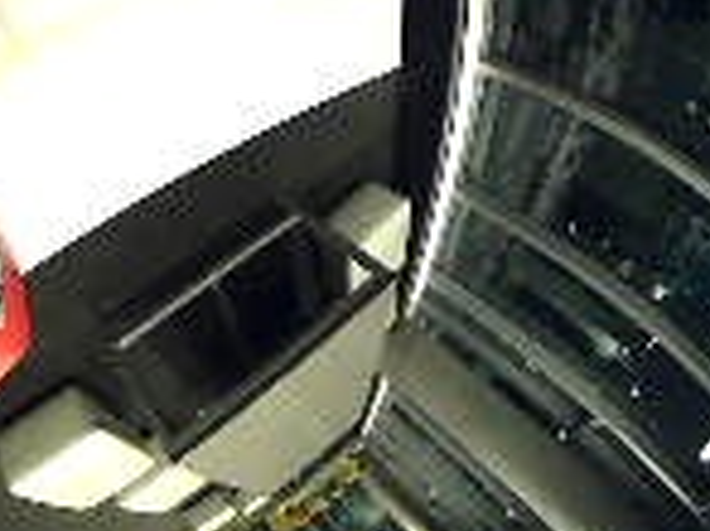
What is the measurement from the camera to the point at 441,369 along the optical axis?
352.9 centimetres

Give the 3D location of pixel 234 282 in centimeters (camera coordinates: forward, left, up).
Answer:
(164.6, 56.1, -7.8)

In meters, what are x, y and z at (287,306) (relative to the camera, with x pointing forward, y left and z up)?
(2.187, 0.402, -0.249)

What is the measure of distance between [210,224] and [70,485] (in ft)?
4.215

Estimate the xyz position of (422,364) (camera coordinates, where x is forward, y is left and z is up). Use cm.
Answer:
(357.2, -68.7, -95.0)

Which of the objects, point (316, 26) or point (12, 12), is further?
point (316, 26)

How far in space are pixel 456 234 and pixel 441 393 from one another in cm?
145.3

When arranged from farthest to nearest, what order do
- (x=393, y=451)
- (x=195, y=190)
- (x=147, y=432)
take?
1. (x=393, y=451)
2. (x=147, y=432)
3. (x=195, y=190)

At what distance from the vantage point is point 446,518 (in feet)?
15.928

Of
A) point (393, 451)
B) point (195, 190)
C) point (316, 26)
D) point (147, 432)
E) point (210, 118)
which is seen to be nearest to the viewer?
point (210, 118)

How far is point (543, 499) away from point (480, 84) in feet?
10.188

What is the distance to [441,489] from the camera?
15.273 feet

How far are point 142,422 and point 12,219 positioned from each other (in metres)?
1.933

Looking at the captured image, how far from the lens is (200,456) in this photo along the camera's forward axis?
95.4 centimetres

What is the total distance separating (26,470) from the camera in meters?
0.851

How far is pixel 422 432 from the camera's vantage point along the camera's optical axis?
5070 mm

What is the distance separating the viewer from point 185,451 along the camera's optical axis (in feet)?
2.943

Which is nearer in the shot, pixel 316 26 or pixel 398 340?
pixel 316 26

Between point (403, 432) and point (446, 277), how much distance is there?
9.143 feet

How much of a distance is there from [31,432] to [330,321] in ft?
4.136

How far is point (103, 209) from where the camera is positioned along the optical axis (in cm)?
34.9

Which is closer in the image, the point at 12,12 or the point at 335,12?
the point at 12,12

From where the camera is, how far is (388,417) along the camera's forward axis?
5.099 metres
